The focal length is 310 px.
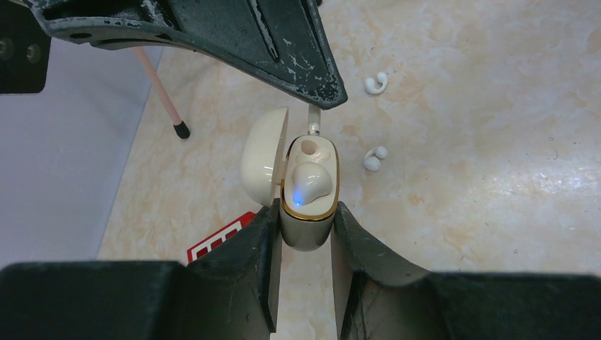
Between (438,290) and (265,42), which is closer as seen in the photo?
(438,290)

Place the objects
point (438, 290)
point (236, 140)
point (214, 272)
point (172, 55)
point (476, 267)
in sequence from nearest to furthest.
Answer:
1. point (438, 290)
2. point (214, 272)
3. point (476, 267)
4. point (236, 140)
5. point (172, 55)

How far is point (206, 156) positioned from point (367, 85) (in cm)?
25.5

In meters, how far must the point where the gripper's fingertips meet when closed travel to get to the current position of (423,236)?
0.17

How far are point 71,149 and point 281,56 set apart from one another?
1.774ft

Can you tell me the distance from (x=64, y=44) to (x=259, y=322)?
2.146ft

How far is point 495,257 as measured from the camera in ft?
0.81

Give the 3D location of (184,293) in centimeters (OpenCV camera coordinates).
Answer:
(-1.5, 1.5, 3.7)

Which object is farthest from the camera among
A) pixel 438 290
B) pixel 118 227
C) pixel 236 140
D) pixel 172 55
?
pixel 172 55

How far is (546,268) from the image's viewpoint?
0.23m

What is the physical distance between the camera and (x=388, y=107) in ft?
1.14

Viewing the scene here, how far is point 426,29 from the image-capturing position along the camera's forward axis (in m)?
0.36

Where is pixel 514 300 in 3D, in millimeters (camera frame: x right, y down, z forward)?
(22, 14, 33)

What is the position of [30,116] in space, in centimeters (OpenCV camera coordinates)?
(-42.7, -8.3, 46.9)

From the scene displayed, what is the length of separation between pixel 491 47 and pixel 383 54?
11.7 cm

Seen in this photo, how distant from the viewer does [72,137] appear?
517mm

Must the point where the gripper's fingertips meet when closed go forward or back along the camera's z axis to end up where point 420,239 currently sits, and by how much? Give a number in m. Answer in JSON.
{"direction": "forward", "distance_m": 0.129}

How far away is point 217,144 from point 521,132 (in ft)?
1.22

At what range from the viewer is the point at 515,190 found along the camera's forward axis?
0.26 m

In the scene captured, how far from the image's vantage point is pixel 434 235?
27.4 cm

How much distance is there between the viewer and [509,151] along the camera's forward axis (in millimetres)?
271

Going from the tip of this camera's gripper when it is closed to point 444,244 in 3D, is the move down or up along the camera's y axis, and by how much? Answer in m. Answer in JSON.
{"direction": "down", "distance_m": 0.046}

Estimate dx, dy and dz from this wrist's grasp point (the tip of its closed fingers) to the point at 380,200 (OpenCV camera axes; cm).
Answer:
(7.6, 1.1, 16.0)

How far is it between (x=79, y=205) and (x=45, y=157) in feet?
0.30

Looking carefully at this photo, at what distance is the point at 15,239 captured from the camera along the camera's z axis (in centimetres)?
43.3

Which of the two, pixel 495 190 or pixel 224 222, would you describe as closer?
pixel 495 190
